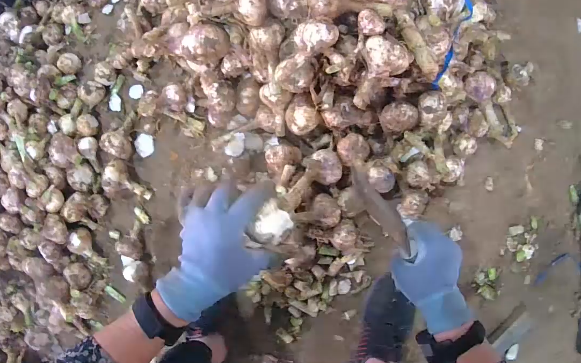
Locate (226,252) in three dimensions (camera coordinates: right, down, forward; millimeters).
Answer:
(-63, 71, 322)

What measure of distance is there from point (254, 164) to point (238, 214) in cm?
24.9

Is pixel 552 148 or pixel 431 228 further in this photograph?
pixel 552 148

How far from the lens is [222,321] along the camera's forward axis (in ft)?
1.849

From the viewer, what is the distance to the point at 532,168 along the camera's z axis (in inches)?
22.53

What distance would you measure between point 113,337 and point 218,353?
24.7 centimetres

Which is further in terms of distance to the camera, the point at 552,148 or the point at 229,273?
the point at 552,148

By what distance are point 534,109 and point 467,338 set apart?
0.539m

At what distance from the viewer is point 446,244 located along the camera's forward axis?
35.3 centimetres

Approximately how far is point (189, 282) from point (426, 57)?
1.302 feet

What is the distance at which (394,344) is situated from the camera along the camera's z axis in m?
0.473

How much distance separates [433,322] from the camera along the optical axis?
0.353 meters

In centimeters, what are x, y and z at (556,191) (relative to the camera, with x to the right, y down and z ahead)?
(60.8, 4.2, 57.5)

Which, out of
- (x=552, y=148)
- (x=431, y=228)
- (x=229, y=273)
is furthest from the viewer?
(x=552, y=148)

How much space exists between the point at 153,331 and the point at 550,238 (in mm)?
784

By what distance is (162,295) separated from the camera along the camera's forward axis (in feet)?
1.018

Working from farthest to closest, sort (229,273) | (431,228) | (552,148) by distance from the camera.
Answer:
(552,148), (431,228), (229,273)

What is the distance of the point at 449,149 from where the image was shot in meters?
0.580

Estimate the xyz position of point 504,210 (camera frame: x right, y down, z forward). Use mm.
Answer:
(437, 70, 572)

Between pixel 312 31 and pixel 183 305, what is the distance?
33.8 centimetres

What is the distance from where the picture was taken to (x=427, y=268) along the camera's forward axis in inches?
13.83

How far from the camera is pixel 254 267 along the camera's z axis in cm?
33.7
